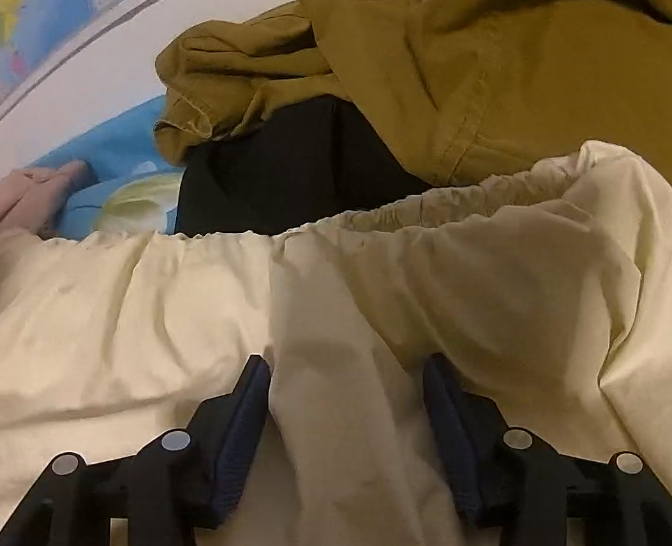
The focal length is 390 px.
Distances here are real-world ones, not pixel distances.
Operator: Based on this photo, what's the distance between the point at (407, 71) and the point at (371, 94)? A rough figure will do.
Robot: It's about 18 millimetres.
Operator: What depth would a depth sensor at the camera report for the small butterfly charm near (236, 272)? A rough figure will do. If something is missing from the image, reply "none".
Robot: none
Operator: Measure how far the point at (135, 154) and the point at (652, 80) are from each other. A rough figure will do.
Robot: Close to 413 millimetres.
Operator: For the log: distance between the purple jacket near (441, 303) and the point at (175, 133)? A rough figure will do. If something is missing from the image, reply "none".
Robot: none
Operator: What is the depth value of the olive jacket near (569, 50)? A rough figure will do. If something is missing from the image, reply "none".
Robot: Approximately 103 millimetres.
